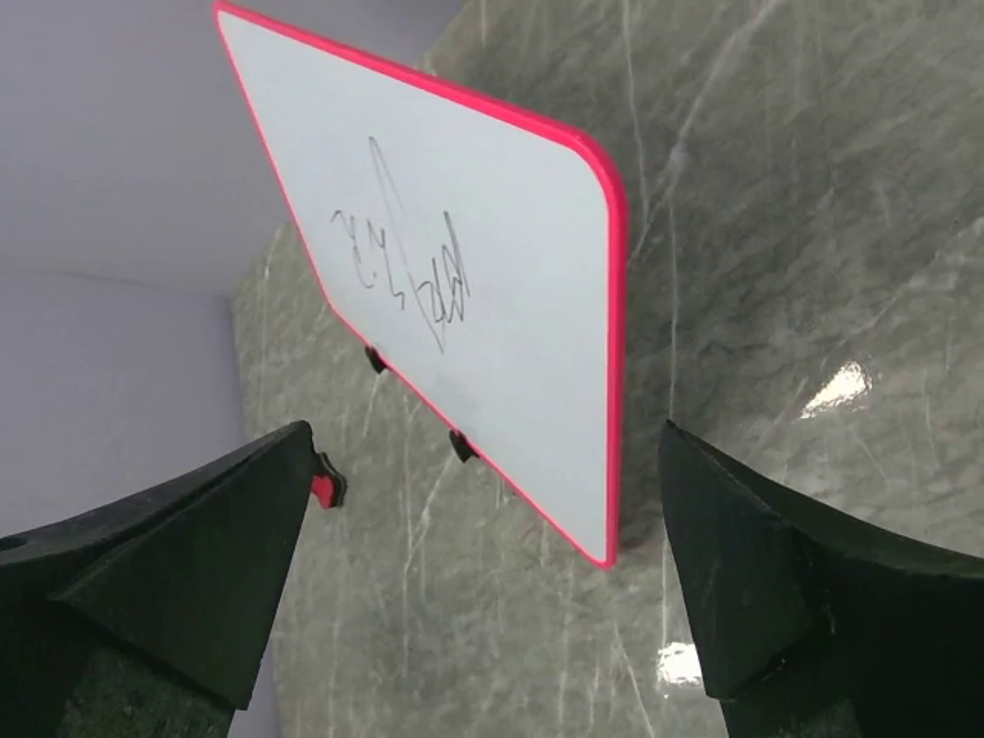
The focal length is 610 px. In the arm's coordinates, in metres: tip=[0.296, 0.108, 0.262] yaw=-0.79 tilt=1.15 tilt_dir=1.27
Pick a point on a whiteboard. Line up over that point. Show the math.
Whiteboard: at (458, 216)
Going straight down, the gripper lands at: (844, 421)
Offset right in the image ≈ -0.121 m
Offset up in the image ≈ 0.103 m
Image right, in the arm's axes = (cos(yaw), sin(yaw)) = (cos(-0.79), sin(-0.79)) = (0.704, -0.710)
Image up, in the arm's axes = (-sin(yaw), cos(yaw)) = (0.710, 0.704)
Move = offset right × image right + offset up × image up = -0.121 × (0.704, -0.710) + 0.103 × (0.710, 0.704) = (-0.012, 0.158) m
Target = tip + move = (0.296, 0.108) + (-0.012, 0.158) = (0.284, 0.266) m
Distance to move = √((-0.012)² + 0.158²) = 0.158 m
Lined up before the move (within 0.02 m)? 0.158 ≥ 0.02, so no
